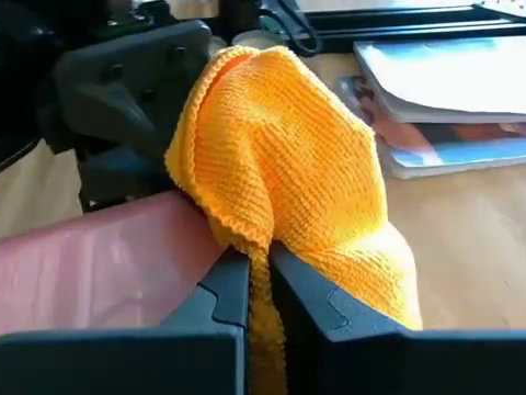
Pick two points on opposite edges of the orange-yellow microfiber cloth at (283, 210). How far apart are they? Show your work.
Real span ≈ 5.2 cm
Edge pixels: (216, 236), (380, 174)
Span in the image = √((380 - 216)² + (236 - 174)²) = 175 px
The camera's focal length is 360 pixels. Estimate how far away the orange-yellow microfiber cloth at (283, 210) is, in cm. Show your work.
Depth = focal length × real span / span in the image = 360 × 5.2 / 175 = 10.7 cm
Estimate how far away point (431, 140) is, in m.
0.310
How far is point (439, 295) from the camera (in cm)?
23.1
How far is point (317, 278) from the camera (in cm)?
7.9
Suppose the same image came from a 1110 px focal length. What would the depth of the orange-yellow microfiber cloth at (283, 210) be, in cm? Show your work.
Depth = focal length × real span / span in the image = 1110 × 5.2 / 175 = 33.0 cm
